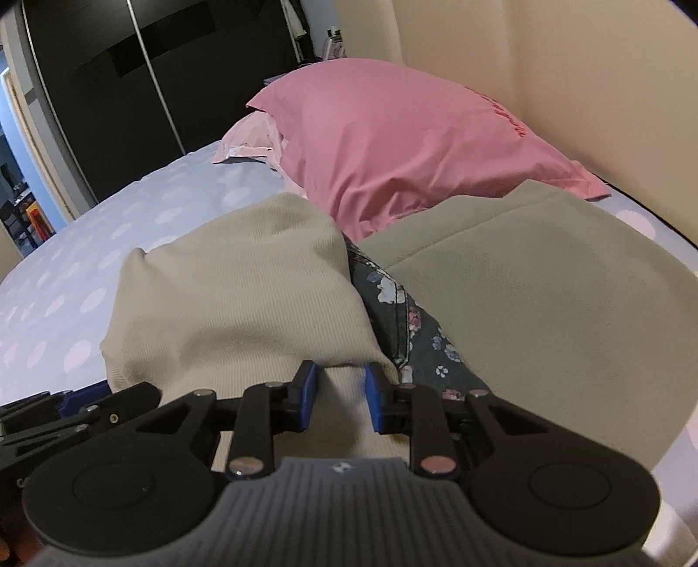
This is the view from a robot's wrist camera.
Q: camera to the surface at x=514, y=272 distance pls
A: 21.2 centimetres
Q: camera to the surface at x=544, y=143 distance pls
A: 36.9 centimetres
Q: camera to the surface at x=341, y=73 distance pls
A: 47.0 centimetres
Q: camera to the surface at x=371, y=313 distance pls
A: 18.0 centimetres
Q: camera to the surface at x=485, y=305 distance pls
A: 20.4 centimetres
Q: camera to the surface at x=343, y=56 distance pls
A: 108.4 centimetres
